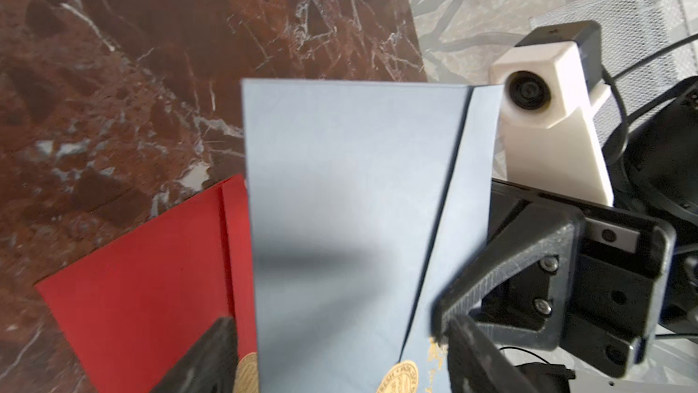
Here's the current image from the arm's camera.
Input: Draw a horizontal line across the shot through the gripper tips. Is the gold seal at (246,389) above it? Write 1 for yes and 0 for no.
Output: 0.
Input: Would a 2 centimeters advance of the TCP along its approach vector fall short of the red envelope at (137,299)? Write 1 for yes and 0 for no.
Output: 1
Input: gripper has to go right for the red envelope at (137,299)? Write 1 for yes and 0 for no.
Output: 0
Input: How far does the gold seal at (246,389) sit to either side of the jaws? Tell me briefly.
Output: Probably 5.9 centimeters to the left.
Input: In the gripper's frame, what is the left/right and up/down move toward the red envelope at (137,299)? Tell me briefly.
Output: Move 10.2 centimeters to the left and 4.3 centimeters down.
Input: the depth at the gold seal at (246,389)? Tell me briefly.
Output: It's 19.2 centimeters away.
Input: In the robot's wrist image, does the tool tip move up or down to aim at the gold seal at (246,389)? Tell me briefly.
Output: I'd say down.
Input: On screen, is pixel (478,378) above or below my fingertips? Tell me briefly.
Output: Pixel (478,378) appears below the fingertips in the image.
